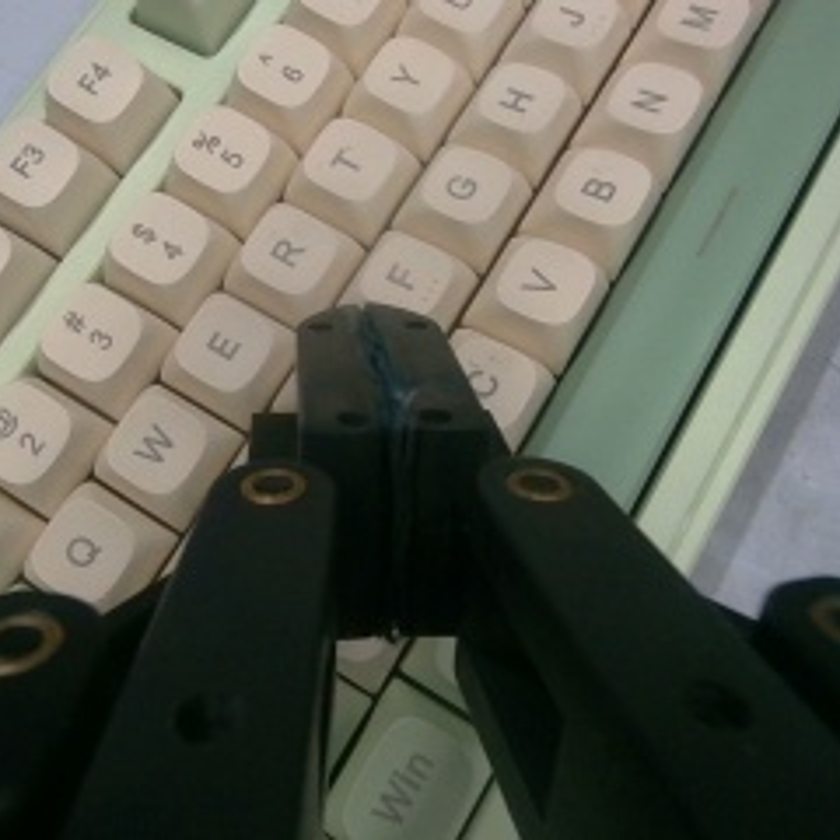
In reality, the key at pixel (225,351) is 17 millimetres wide.
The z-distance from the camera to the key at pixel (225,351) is 119 millimetres.
